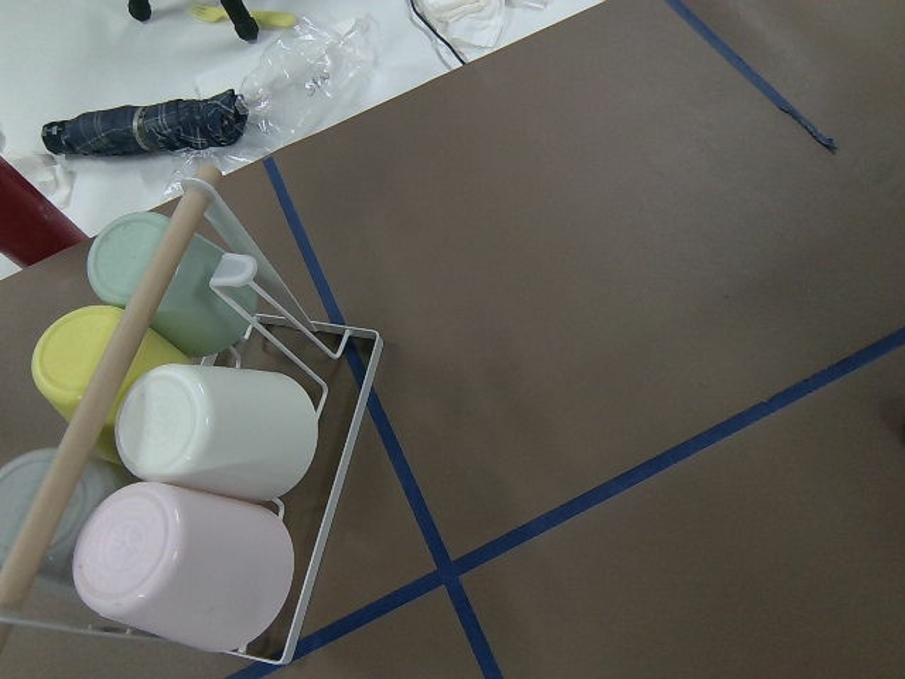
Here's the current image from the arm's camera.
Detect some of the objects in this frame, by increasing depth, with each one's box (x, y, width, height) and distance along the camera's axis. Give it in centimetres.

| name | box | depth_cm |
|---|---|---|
| white cup | [72, 482, 222, 169] | 29.1 |
| white cup | [0, 448, 127, 145] | 31.1 |
| white cup | [116, 365, 202, 136] | 32.0 |
| yellow object | [31, 306, 160, 155] | 32.9 |
| green cup | [88, 212, 169, 144] | 36.7 |
| white wire cup rack | [0, 178, 383, 487] | 51.0 |
| dark red cylinder | [0, 157, 88, 110] | 59.1 |
| dark plaid umbrella | [42, 89, 205, 67] | 71.9 |
| clear plastic bag | [164, 16, 214, 183] | 75.1 |
| clear plastic bag | [6, 153, 69, 56] | 77.4 |

